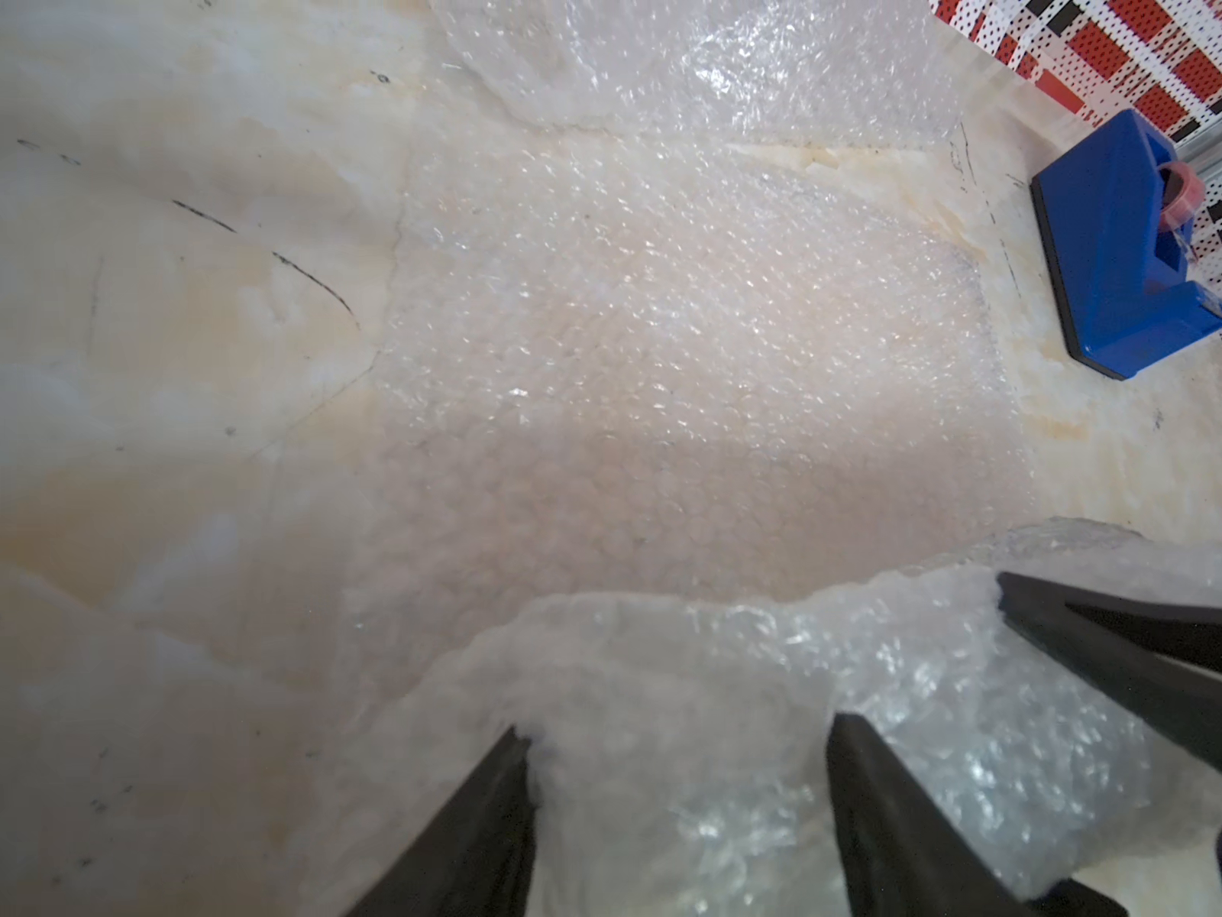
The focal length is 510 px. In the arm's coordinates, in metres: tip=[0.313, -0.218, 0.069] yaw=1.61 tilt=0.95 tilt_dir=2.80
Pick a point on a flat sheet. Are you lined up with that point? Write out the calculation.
Flat sheet: at (658, 333)
Spot straight below the gripper: (588, 723)
Offset right in the picture ~ 0.016 m
Offset up in the picture ~ 0.120 m
Picture right, in the arm's axes = (cos(yaw), sin(yaw)) = (cos(1.61), sin(1.61)) = (-0.039, 0.999)
Picture up, in the arm's axes = (-sin(yaw), cos(yaw)) = (-0.999, -0.039)
Move = offset right * picture right + offset up * picture up = 0.016 * (-0.039, 0.999) + 0.120 * (-0.999, -0.039) = (-0.121, 0.011) m
Target = tip + move = (0.313, -0.218) + (-0.121, 0.011) = (0.192, -0.207) m
Distance to move = sqrt((-0.121)**2 + 0.011**2) = 0.121 m
Lined up (within 0.02 m)? 0.121 >= 0.02, so no
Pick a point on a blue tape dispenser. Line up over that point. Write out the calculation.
Blue tape dispenser: at (1110, 254)
Spot straight below the gripper: (588, 723)
Offset right in the picture ~ 0.314 m
Offset up in the picture ~ 0.244 m
Picture right, in the arm's axes = (cos(yaw), sin(yaw)) = (cos(1.61), sin(1.61)) = (-0.039, 0.999)
Picture up, in the arm's axes = (-sin(yaw), cos(yaw)) = (-0.999, -0.039)
Move = offset right * picture right + offset up * picture up = 0.314 * (-0.039, 0.999) + 0.244 * (-0.999, -0.039) = (-0.256, 0.304) m
Target = tip + move = (0.313, -0.218) + (-0.256, 0.304) = (0.057, 0.086) m
Distance to move = sqrt((-0.256)**2 + 0.304**2) = 0.397 m
Lined up already (within 0.02 m)? 0.397 >= 0.02, so no
